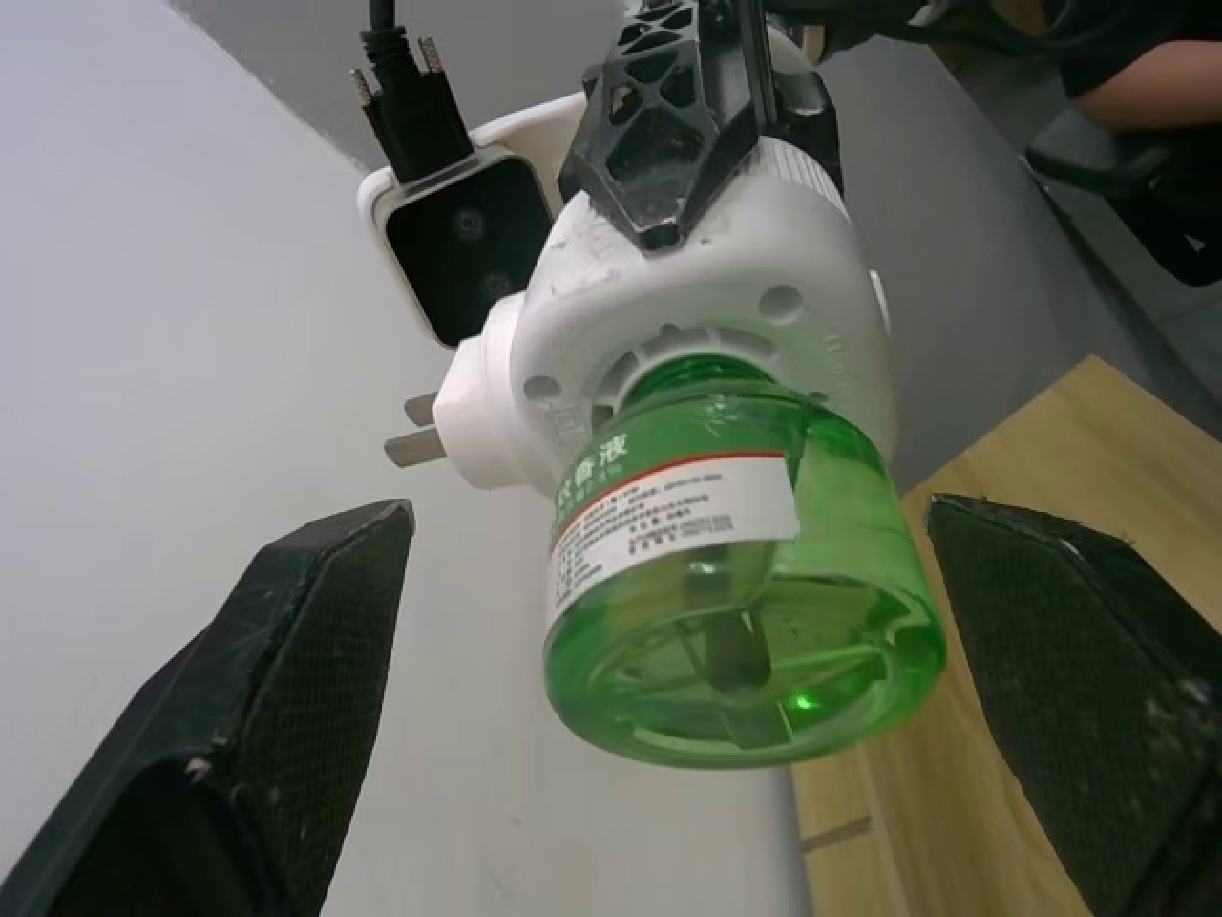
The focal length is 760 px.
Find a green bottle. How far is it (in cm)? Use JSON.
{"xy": [745, 621], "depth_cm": 8.1}
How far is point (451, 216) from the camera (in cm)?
17.5
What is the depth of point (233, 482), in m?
0.35
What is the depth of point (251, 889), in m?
0.06
